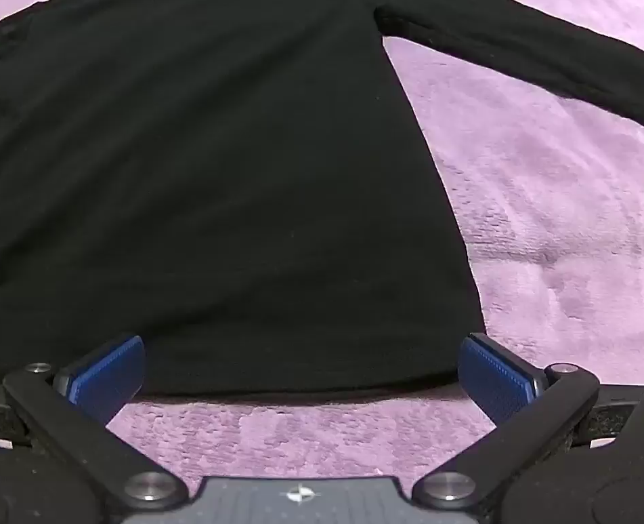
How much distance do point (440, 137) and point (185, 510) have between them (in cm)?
32.0

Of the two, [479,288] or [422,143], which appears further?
[422,143]

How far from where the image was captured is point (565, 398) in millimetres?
79

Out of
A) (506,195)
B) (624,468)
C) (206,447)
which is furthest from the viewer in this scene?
(506,195)

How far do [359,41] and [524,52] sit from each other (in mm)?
140

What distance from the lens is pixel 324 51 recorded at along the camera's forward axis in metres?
0.371

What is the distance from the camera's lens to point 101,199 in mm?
307

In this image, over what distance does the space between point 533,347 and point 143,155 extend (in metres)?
0.271

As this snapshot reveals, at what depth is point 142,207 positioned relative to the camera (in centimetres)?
30.5

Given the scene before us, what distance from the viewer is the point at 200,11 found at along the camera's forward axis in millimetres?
418

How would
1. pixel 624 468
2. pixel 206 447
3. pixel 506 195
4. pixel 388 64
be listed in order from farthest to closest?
pixel 388 64, pixel 506 195, pixel 206 447, pixel 624 468

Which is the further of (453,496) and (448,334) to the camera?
(448,334)

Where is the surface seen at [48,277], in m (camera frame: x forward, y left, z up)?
(0.287, 0.170, -0.012)

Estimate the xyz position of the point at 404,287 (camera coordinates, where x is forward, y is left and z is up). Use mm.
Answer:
(279, -45, -14)

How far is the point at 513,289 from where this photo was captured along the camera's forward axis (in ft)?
0.918

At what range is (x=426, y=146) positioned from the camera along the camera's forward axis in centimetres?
31.9

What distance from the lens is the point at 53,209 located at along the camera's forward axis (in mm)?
300

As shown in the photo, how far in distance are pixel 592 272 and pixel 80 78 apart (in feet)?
1.318

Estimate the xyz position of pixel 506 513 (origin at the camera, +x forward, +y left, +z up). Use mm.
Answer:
(53, -22, -30)

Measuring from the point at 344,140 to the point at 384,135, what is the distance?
2.6cm

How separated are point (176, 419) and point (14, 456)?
0.706 ft

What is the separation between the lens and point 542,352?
0.263 m

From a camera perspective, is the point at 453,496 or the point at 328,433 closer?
the point at 453,496
